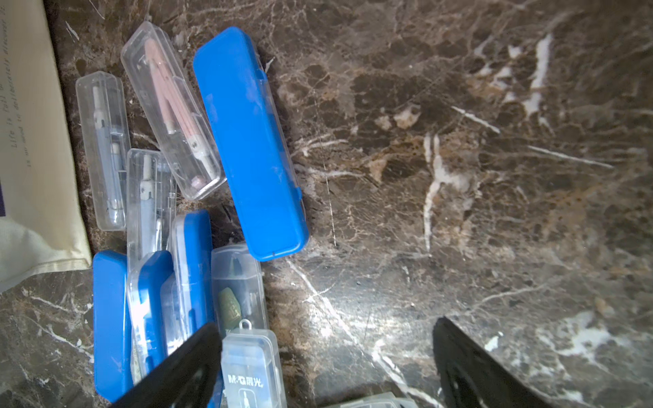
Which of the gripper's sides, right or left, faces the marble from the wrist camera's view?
right
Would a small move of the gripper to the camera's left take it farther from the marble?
yes
